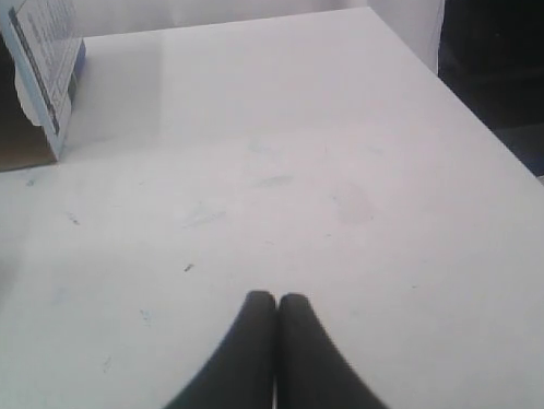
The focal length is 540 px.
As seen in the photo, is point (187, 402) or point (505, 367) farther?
point (505, 367)

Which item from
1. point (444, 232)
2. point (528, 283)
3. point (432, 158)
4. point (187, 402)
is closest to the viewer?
point (187, 402)

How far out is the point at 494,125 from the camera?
170.7 cm

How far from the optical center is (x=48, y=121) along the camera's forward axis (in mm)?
441

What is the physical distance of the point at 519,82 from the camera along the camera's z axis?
191.3cm

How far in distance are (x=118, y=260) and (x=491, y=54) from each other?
2.081 m

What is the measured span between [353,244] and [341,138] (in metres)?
0.134

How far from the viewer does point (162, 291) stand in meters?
0.338

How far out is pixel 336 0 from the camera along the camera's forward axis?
0.797m

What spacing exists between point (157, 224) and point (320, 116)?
0.192 meters

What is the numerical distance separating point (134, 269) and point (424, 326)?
18.3 centimetres

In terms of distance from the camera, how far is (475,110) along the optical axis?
1786 mm

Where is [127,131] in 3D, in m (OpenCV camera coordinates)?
(-0.132, -0.066, 0.492)

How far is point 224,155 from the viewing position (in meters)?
0.453

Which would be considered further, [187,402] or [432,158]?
[432,158]

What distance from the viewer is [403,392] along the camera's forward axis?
0.901 feet

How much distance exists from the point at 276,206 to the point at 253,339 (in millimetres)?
303

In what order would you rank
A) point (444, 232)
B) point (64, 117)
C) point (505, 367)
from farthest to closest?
point (64, 117)
point (444, 232)
point (505, 367)

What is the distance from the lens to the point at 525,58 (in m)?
2.051

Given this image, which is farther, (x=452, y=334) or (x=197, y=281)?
(x=197, y=281)

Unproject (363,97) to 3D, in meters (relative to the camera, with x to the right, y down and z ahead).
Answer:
(0.088, -0.103, 0.517)

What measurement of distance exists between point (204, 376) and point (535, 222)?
13.42 inches

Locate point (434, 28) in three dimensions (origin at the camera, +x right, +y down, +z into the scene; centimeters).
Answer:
(25.7, -27.8, 84.9)
